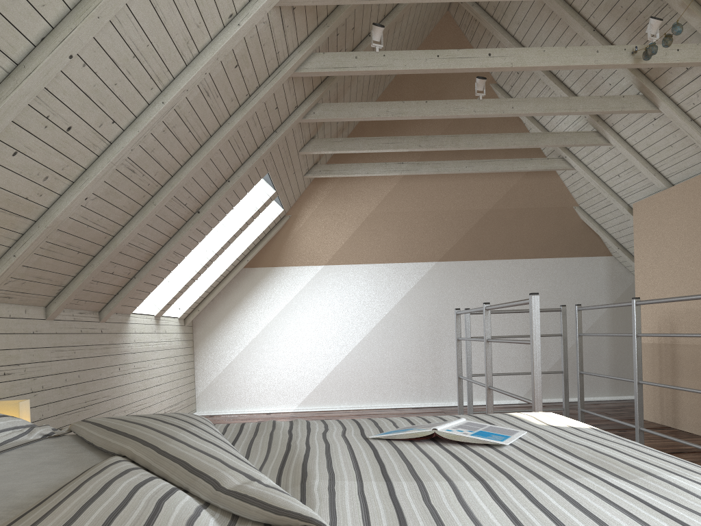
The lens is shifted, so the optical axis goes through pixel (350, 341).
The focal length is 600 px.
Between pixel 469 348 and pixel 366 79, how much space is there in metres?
1.87

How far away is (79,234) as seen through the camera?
2.37 metres

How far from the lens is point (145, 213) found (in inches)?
104

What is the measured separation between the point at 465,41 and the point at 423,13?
646 millimetres

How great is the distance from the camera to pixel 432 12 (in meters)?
3.92

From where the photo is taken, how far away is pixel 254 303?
17.6ft

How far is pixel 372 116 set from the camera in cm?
333

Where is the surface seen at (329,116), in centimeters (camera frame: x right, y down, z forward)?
(-12, -124, 333)

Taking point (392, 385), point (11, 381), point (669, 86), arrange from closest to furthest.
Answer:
point (11, 381), point (669, 86), point (392, 385)

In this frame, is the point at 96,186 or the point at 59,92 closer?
the point at 59,92

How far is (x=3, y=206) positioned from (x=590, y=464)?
1785 millimetres

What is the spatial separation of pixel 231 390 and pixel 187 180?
2.91m

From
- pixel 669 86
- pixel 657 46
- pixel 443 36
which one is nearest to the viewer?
pixel 657 46

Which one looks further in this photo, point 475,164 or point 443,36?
point 475,164

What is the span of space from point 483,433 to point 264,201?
11.0 feet

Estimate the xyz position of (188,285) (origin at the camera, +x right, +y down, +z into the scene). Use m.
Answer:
(-1.16, -0.40, 4.30)

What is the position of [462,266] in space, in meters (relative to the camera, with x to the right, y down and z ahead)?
(1.00, -0.67, 5.39)

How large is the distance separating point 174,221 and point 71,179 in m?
1.07

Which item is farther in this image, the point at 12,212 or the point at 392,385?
the point at 392,385

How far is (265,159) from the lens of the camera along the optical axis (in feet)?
11.5

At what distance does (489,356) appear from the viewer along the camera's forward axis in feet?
10.5

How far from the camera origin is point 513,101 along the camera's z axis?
3348 millimetres

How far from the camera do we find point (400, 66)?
273 cm
